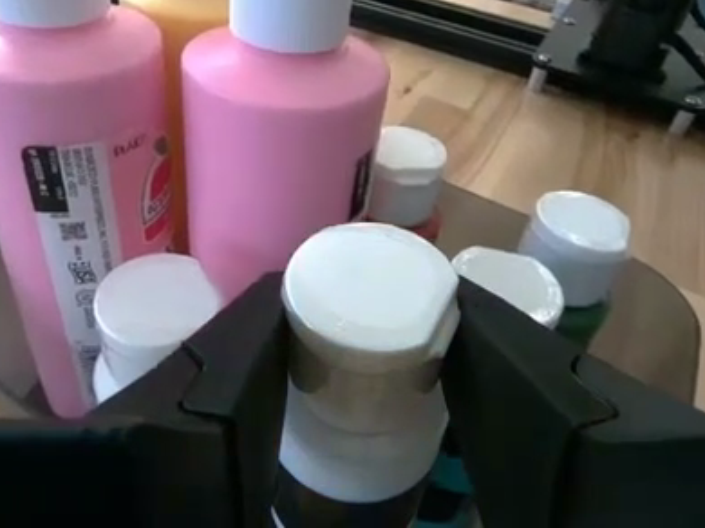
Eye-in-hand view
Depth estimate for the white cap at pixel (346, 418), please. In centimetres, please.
I'd say 9 cm.
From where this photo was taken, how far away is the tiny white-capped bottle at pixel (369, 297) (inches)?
Depth: 3 in.
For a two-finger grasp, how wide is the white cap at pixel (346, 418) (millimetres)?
About 25 mm, judging by the image.
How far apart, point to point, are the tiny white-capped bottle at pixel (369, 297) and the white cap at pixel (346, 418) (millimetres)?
Somewhere around 20 mm.
